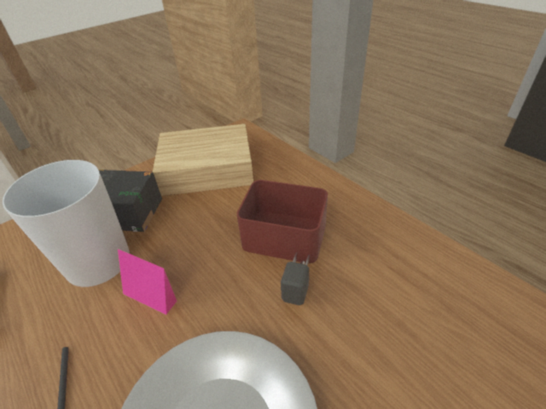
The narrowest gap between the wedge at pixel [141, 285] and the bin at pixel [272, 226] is 0.089 m.
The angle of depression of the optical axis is 42 degrees.
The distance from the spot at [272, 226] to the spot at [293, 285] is 0.064 m.
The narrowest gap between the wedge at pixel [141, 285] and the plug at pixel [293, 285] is 0.103 m.
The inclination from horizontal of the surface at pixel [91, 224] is 87 degrees.
